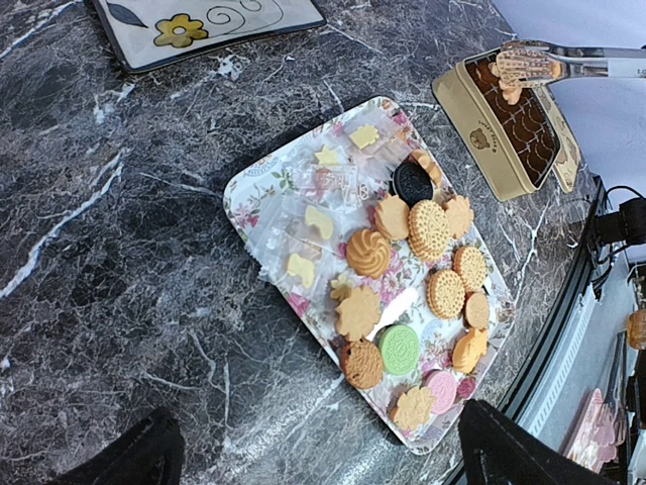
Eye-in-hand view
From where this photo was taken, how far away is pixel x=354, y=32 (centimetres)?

The depth is 34.7 centimetres.

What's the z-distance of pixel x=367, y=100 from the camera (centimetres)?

It's about 33.1 centimetres away.

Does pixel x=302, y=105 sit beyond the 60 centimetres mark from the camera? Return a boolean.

false

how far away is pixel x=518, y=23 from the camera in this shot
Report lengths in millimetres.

Estimated at 590 millimetres.

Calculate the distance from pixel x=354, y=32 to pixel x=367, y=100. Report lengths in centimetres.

9.8 centimetres

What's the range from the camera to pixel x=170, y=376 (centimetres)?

Its depth is about 20.9 centimetres.

